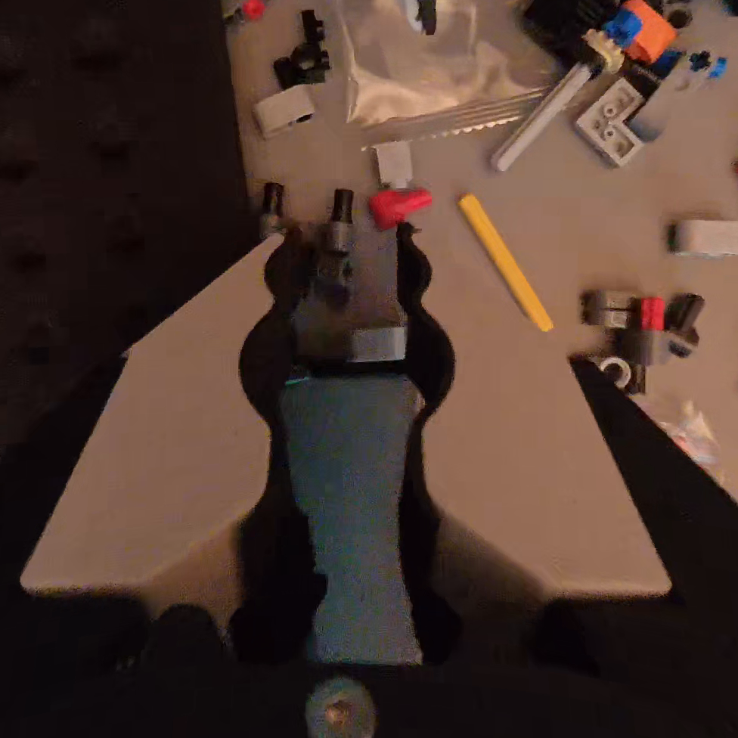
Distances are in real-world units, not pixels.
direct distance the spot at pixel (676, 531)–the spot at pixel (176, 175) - 12cm
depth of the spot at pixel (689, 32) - 15cm
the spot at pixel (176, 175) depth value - 14cm
